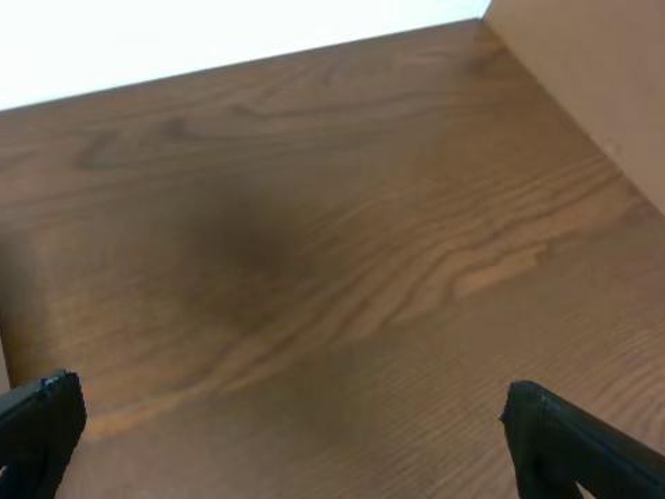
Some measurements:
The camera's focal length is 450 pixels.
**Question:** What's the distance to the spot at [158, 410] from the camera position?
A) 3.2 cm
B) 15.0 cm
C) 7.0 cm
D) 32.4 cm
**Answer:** D)

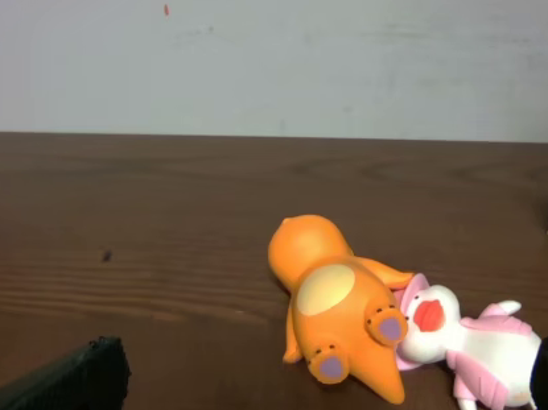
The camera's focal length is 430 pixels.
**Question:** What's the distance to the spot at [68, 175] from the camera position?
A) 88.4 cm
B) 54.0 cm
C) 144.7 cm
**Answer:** B)

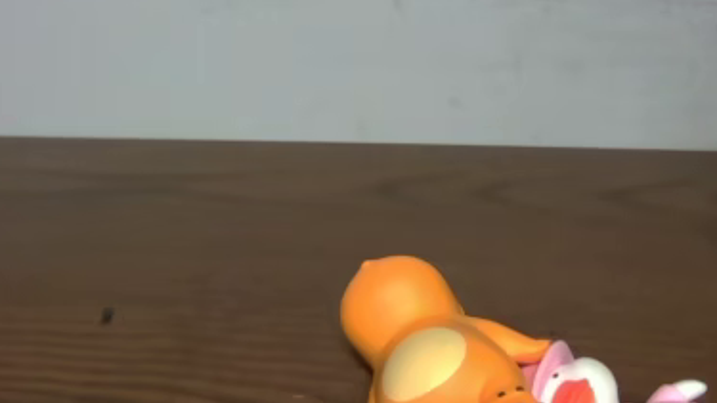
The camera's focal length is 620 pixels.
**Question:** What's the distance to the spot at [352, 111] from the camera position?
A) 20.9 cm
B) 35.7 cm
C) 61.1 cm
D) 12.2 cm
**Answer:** C)

